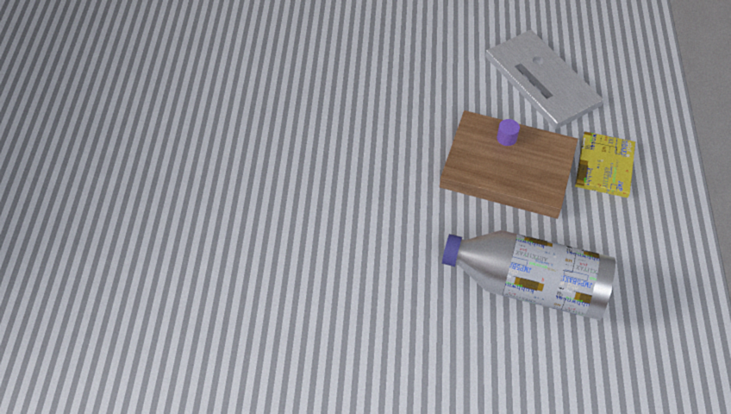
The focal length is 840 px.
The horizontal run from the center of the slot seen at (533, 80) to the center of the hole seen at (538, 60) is 0.033 m.
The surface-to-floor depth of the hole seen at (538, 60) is 0.006 m.
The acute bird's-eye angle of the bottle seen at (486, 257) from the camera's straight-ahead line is 74 degrees.
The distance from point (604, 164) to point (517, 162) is 0.096 m.
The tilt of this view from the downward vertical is 34 degrees.
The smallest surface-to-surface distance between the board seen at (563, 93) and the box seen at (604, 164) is 0.023 m.
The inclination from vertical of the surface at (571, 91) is 90 degrees.
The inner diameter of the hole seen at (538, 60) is 0.013 m.
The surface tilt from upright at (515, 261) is 65 degrees.
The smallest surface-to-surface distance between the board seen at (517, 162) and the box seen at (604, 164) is 0.006 m.
